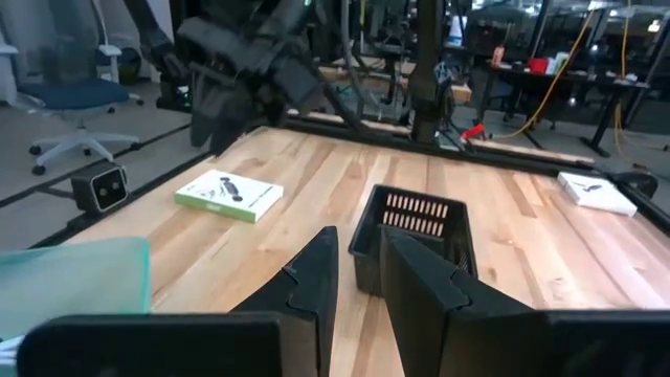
Question: Is the box at pixel (222, 193) neither right of the centre nor in the exact middle of the photo?
Answer: yes

Question: Suppose the box at pixel (222, 193) gets bumped leftward in the photo. Does that move it toward the centre?
Answer: no

